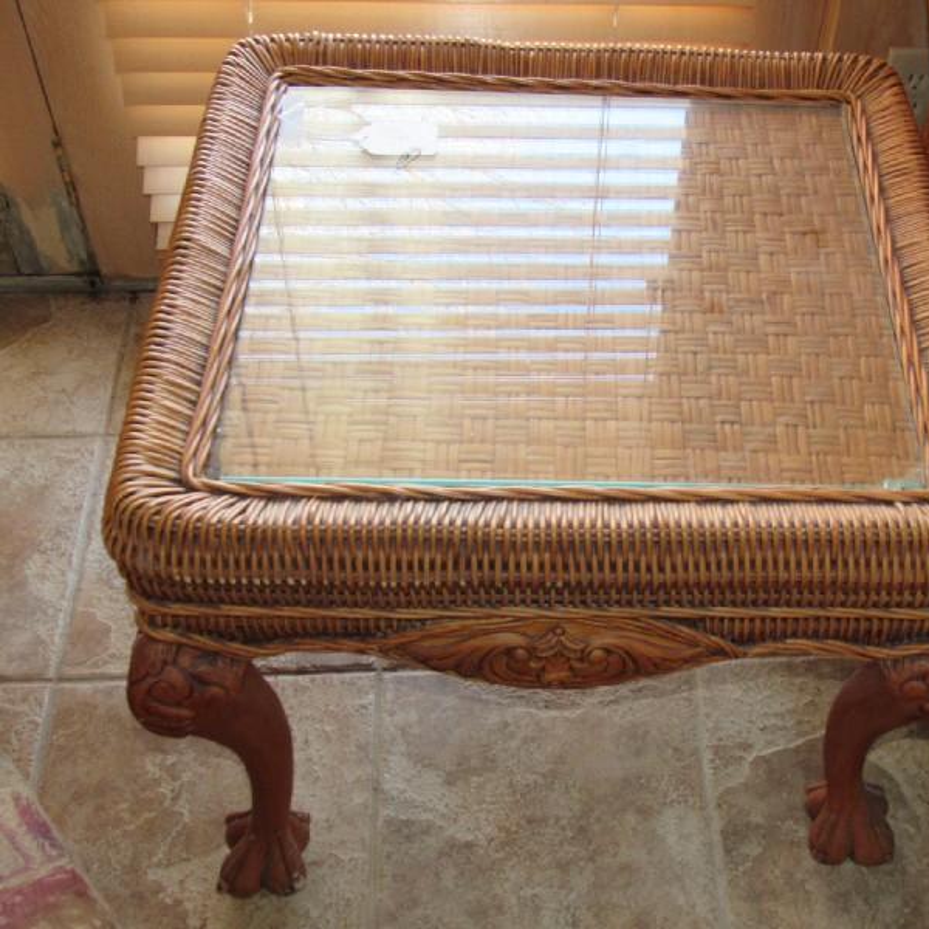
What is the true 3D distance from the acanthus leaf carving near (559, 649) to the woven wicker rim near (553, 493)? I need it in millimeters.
Approx. 115 mm

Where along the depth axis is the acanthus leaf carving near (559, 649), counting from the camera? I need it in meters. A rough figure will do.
Approx. 1.52 m

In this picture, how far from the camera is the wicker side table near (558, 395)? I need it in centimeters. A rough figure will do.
Approx. 156 cm

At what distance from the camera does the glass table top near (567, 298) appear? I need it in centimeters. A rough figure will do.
Approx. 162 cm

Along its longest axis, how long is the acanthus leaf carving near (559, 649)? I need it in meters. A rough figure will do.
Approx. 0.25 m

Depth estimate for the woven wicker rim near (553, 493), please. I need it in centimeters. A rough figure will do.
Approx. 148 cm

